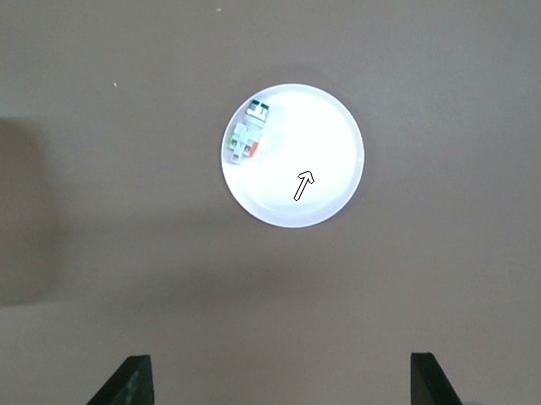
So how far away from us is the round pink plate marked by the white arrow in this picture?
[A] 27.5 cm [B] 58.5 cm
B
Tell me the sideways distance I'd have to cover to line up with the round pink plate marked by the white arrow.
Right: 1.2 cm.
